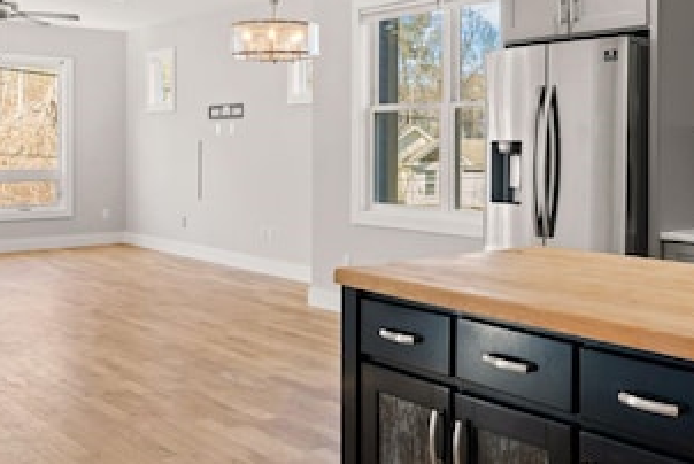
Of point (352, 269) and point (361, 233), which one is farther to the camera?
point (361, 233)

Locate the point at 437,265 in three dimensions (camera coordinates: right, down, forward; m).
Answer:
(0.26, 0.09, 2.53)

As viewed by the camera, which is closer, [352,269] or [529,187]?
[352,269]

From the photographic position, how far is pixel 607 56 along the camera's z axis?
3880 mm

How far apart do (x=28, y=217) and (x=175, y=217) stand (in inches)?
71.3

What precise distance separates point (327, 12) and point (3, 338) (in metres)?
3.15

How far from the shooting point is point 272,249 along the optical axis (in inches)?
348

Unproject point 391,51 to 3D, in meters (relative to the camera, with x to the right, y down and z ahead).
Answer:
(0.33, -1.31, 6.48)

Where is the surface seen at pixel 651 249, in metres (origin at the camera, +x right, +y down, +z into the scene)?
(1.36, 0.08, 3.90)

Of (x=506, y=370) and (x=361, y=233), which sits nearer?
(x=506, y=370)

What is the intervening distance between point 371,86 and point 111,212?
5.89 metres

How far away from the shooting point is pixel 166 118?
1056 cm

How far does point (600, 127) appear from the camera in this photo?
3.93 meters

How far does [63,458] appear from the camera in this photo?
3937 mm

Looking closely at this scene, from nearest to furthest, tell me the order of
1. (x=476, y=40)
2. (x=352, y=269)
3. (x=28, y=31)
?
(x=352, y=269)
(x=476, y=40)
(x=28, y=31)

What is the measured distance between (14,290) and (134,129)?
3.55 metres

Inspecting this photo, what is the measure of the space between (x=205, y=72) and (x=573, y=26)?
6166mm

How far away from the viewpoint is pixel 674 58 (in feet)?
12.6

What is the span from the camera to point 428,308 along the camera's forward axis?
2.30 metres

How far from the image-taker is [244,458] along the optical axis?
385 centimetres

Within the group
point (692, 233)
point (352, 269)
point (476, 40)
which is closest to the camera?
point (352, 269)

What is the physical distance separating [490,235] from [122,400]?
6.55ft

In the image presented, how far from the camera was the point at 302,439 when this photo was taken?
13.3 ft
